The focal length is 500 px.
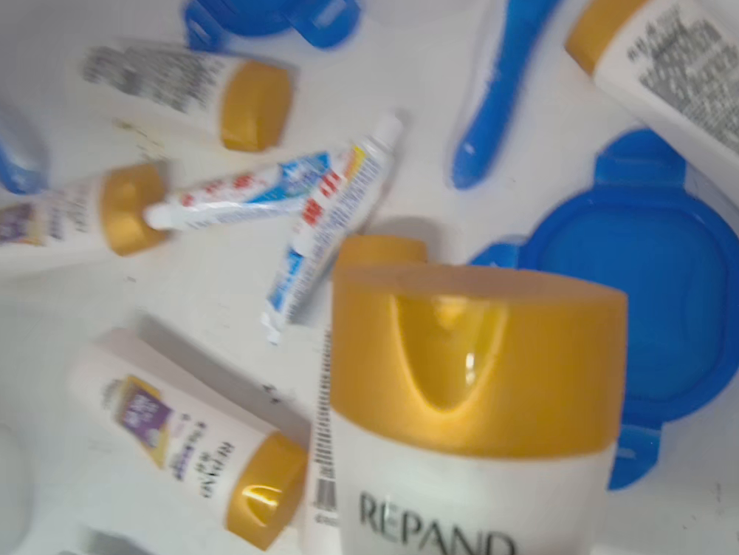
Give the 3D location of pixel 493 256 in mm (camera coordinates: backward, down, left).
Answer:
(-197, -8, -52)

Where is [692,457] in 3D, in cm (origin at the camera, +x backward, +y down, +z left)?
(-15.8, 5.9, -11.4)

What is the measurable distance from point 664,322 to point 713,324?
0.015 m

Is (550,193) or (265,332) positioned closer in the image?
(550,193)

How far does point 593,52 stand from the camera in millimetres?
181

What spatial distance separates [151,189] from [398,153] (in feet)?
0.416

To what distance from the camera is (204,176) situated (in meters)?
0.266

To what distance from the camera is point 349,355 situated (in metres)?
0.062

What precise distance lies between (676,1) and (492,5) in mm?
77

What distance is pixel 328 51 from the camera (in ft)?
0.833

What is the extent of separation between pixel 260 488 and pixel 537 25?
21.1 cm

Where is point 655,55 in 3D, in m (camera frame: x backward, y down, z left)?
(-0.170, -0.074, -0.103)

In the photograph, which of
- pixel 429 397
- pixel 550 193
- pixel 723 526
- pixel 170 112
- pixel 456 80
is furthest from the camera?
pixel 170 112

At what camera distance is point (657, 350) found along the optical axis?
161 millimetres

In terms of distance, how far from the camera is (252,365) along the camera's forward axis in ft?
0.765

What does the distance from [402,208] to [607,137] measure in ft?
0.292

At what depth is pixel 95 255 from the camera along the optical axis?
0.263 m

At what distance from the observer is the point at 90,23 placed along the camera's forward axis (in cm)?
32.3

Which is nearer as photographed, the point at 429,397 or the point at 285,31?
the point at 429,397

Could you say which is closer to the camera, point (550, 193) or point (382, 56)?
point (550, 193)

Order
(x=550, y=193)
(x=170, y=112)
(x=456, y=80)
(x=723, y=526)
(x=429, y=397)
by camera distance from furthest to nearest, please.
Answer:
1. (x=170, y=112)
2. (x=456, y=80)
3. (x=550, y=193)
4. (x=723, y=526)
5. (x=429, y=397)

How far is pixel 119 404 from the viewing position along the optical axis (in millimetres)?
229
